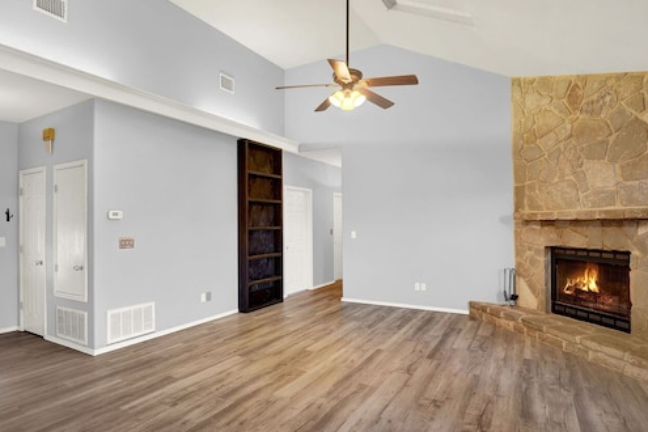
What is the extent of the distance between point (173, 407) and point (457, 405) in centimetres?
218

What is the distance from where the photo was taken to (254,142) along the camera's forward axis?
6147 millimetres

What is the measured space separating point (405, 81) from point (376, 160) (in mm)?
3113

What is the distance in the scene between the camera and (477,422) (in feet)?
8.16

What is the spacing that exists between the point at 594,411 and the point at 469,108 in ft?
14.1

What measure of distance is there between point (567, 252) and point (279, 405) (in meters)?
4.10

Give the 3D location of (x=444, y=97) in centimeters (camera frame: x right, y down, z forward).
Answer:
(190, -185, 574)

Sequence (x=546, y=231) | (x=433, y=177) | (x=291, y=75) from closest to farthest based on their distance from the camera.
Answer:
(x=546, y=231) < (x=433, y=177) < (x=291, y=75)

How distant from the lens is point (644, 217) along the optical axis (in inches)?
146

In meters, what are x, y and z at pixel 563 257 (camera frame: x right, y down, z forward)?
(3.20, 0.55, 4.69)

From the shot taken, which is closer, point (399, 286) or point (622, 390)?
point (622, 390)

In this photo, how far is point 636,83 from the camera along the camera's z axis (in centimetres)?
403

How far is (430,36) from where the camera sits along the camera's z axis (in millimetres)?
4964

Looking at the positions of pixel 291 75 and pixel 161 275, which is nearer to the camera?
pixel 161 275

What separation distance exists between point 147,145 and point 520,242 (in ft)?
16.7

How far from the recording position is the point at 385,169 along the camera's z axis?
6178 millimetres

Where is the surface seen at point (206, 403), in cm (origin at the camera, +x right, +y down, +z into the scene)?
(-91, 147, 292)

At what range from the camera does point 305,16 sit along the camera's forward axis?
17.4ft

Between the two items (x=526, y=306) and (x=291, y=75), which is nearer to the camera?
(x=526, y=306)

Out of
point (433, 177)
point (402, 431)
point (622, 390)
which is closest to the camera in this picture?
point (402, 431)

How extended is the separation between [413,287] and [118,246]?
4.14 meters

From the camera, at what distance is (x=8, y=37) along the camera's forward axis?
11.6ft

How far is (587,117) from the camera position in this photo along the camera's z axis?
4.39 m
